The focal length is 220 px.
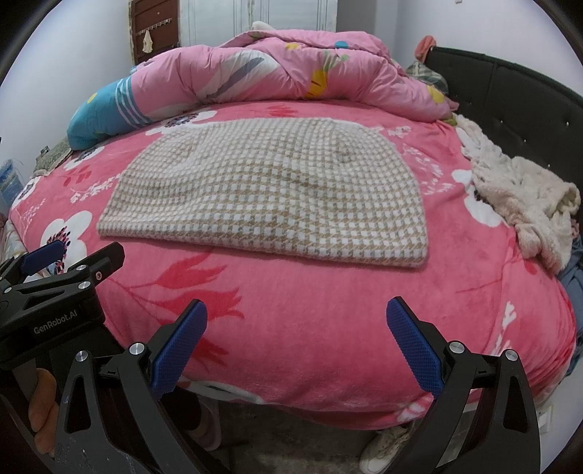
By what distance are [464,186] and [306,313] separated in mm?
416

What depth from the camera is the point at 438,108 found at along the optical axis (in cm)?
64.2

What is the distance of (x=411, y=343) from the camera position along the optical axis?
0.253 feet

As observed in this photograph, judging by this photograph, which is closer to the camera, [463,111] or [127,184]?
[127,184]

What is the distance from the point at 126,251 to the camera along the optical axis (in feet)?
0.85

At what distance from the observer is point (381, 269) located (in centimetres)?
24.1

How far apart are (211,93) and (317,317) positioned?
2.862 ft

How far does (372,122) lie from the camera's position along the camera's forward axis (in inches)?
23.36

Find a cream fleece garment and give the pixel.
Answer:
(521, 204)

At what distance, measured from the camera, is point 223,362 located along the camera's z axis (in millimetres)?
191

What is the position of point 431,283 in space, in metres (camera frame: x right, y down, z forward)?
(0.156, 0.051, 0.225)

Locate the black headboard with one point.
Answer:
(510,109)

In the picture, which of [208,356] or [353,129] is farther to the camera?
[353,129]

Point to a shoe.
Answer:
(386, 449)

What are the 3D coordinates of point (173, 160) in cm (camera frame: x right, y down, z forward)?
(-22.3, -14.4, 34.3)

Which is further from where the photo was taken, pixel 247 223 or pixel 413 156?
pixel 413 156

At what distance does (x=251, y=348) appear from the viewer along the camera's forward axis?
0.19 meters

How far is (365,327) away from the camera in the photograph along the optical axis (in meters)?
0.20

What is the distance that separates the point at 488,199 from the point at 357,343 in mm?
410

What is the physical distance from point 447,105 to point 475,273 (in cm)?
83.1
